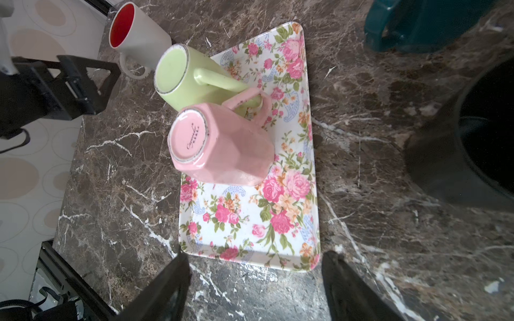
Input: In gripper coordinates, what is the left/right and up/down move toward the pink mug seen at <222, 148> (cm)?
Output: 3.0 cm to the left and 2.6 cm up
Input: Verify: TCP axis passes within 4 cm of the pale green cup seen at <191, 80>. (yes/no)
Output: No
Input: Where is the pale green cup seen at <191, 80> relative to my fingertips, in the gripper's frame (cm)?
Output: 7.0 cm to the left, 7.2 cm up and 14.3 cm forward
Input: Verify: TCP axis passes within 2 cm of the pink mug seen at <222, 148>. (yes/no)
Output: No
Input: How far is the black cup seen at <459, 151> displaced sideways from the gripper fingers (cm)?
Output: 10.8 cm to the right
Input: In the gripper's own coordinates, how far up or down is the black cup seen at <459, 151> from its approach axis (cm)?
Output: 4.9 cm up
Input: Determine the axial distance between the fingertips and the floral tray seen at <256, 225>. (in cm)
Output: ~11.6 cm
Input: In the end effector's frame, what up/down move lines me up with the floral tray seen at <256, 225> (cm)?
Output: 9.4 cm down
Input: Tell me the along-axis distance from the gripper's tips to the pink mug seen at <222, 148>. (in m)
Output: ~0.080 m
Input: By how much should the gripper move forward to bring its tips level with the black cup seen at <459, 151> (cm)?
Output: ~2.6 cm
